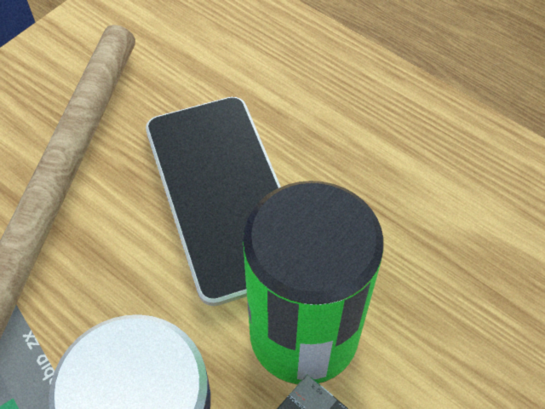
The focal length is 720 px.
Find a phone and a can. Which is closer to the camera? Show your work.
Phone: at (212, 188), depth ≈ 48.4 cm
Can: at (310, 278), depth ≈ 32.2 cm
Compare the depths: 32.2 < 48.4
Closer to the camera: can
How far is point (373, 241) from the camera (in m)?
0.33
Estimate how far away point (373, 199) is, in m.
0.49
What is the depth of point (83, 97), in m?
0.50
